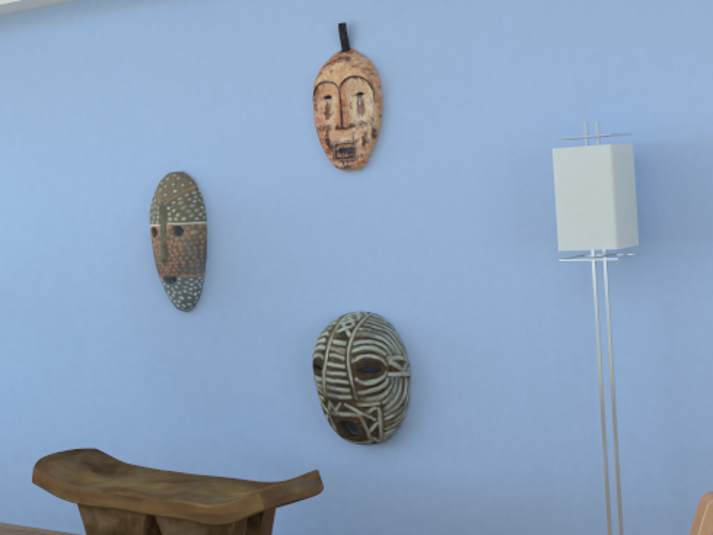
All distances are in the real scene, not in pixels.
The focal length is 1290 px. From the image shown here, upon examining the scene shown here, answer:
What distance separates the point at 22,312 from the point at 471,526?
2170mm

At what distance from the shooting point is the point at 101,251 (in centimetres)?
514

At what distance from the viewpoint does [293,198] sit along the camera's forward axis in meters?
4.64

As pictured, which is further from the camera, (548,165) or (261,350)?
(261,350)

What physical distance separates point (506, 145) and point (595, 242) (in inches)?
21.3

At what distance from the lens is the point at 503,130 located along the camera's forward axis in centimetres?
420

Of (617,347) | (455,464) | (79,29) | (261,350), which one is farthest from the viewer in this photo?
(79,29)

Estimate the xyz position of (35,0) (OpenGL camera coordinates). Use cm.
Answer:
(-128, 107, -503)

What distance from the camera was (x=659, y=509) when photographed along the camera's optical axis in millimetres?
4056

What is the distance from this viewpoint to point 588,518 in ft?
13.7

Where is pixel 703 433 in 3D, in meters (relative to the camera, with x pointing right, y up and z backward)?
(1.01, -0.49, -3.97)

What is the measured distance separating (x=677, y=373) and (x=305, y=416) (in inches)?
53.3

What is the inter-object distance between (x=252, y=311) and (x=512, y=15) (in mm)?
1443

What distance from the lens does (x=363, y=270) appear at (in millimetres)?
4516

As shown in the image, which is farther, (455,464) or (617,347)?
(455,464)

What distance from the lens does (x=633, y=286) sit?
403 cm

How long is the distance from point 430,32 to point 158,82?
1180 millimetres

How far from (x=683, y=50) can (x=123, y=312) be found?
7.82ft

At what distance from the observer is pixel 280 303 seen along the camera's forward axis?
15.5 ft

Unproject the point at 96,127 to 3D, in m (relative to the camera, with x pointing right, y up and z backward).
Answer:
(-1.04, 0.56, -5.10)

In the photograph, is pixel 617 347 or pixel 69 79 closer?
pixel 617 347

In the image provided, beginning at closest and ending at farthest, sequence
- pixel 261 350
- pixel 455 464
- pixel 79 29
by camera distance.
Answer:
pixel 455 464 → pixel 261 350 → pixel 79 29

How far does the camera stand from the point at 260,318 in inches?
188
